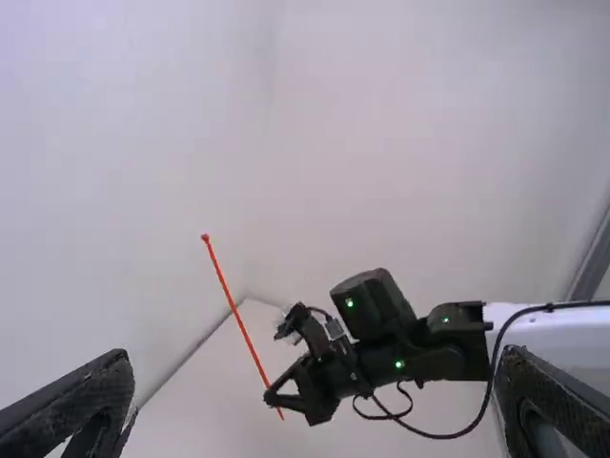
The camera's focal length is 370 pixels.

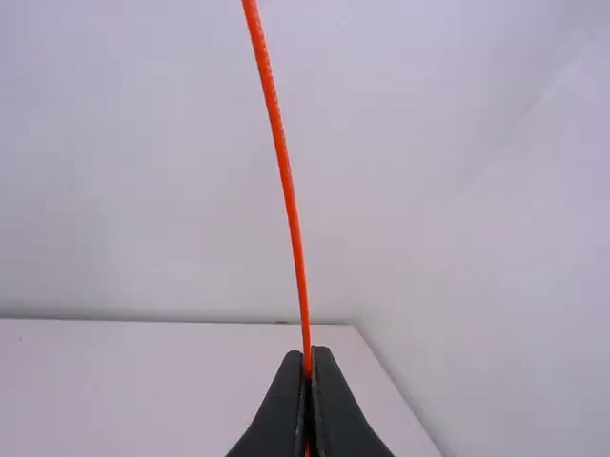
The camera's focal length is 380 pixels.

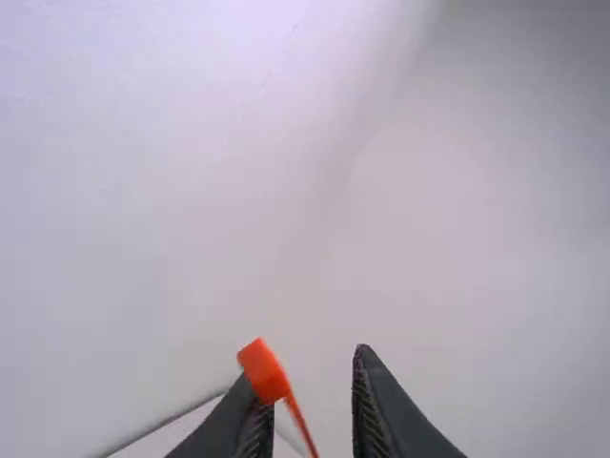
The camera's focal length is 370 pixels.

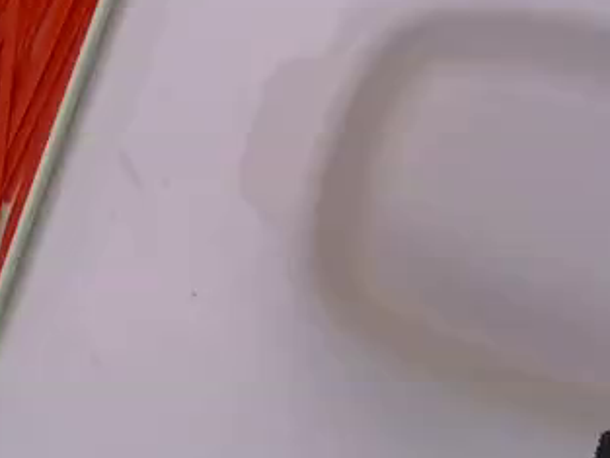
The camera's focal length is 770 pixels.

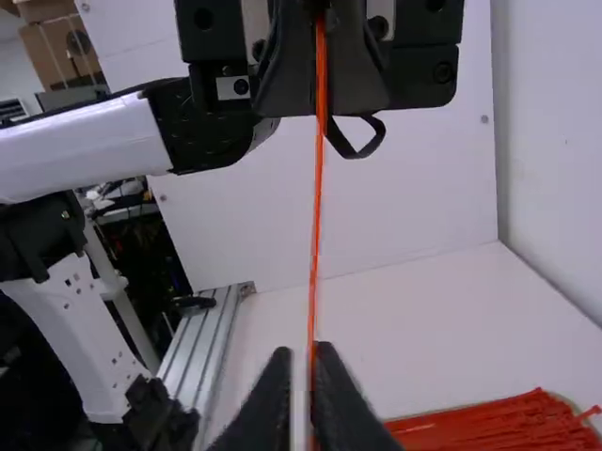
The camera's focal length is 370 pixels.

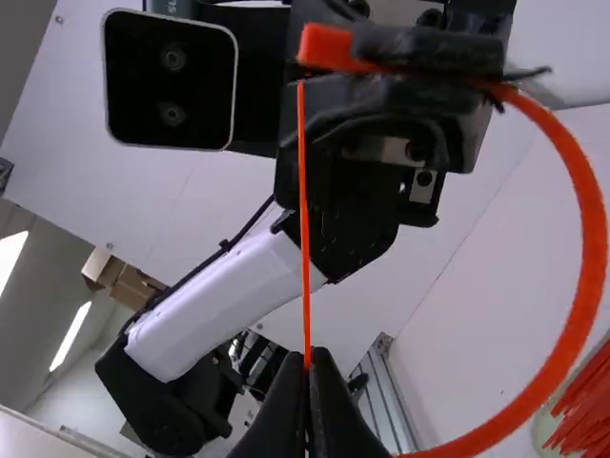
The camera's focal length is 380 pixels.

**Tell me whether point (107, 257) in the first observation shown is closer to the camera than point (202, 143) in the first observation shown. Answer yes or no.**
yes

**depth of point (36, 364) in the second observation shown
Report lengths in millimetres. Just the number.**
454

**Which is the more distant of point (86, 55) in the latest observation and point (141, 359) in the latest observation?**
point (86, 55) in the latest observation

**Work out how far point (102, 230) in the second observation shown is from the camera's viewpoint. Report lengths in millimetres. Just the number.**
484

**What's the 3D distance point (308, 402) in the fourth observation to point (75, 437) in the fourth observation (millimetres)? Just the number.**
102

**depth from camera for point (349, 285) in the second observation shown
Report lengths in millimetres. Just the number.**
848

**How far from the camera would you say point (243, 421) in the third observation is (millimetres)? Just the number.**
61

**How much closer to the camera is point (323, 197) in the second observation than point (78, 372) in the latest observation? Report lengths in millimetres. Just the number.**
3923

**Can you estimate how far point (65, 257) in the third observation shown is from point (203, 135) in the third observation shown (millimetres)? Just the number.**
215

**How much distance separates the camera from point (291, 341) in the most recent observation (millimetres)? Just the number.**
902

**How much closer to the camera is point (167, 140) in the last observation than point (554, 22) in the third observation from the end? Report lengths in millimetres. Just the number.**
175

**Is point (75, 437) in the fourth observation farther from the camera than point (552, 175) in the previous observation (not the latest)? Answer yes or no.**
no

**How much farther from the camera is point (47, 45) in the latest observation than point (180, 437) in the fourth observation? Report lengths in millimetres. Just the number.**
430

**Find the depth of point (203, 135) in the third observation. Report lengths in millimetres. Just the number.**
481

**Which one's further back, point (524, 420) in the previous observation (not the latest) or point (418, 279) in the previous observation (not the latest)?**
point (418, 279) in the previous observation (not the latest)

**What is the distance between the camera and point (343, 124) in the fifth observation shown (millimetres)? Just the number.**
778

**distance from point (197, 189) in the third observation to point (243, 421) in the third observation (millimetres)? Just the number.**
496

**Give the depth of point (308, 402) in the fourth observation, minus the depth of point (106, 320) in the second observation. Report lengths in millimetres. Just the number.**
-266

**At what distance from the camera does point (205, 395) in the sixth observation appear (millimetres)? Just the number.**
337

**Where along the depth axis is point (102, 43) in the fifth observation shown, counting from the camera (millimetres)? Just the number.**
703

